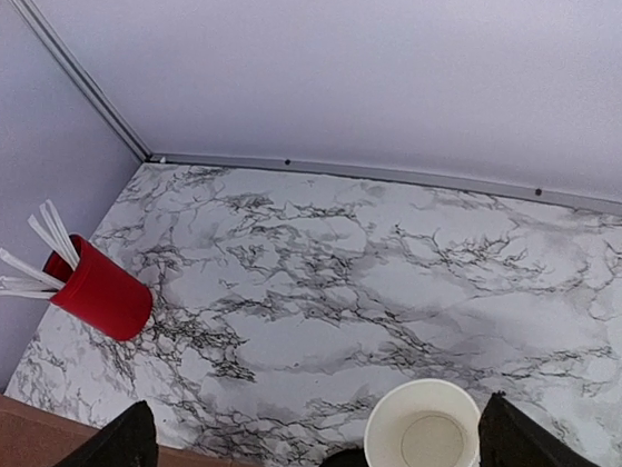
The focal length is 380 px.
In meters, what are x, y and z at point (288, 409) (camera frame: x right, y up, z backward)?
(-0.025, -0.197, -0.399)

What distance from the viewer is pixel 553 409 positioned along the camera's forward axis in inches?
11.67

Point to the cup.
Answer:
(421, 450)

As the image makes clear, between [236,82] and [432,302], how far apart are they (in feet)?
1.392

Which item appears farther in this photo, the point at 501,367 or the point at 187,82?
the point at 187,82

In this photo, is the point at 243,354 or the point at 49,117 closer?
the point at 243,354

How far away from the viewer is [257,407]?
1.354ft

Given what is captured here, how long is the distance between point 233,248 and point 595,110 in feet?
1.704

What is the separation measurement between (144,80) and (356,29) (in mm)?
451

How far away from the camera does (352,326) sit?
434 mm

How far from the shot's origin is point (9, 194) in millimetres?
626

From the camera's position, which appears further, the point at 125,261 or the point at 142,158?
the point at 142,158

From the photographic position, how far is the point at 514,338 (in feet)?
1.162

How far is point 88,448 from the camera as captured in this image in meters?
0.066

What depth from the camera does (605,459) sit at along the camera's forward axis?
24.4 centimetres

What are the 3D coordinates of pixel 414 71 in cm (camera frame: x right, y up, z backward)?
(12.0, 18.8, -40.8)

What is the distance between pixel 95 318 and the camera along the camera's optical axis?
1.603ft

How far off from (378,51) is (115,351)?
576mm
